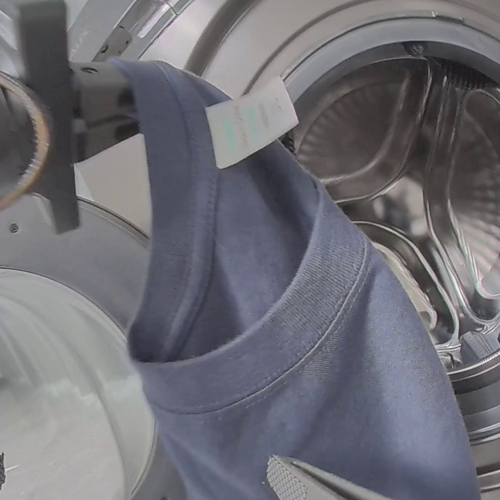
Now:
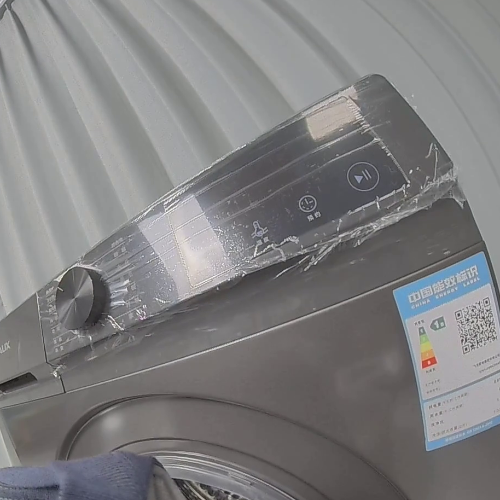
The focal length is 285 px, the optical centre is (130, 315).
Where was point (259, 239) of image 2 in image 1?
out of view
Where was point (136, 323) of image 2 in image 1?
out of view
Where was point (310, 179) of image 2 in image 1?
out of view
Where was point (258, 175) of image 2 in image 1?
out of view
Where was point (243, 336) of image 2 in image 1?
out of view
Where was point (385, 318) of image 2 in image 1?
out of view
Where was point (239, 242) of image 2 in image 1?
out of view
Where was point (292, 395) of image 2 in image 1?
out of view
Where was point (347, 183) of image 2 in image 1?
out of view
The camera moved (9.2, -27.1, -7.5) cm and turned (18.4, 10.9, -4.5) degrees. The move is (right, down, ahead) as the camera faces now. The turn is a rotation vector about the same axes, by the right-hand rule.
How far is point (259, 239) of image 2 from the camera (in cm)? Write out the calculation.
Match in image 1: out of view, so can't triangulate
Depth by eye ≈ 17.0 cm
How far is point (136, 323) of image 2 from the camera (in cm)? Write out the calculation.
Match in image 1: out of view, so can't triangulate
Depth by eye ≈ 23.5 cm
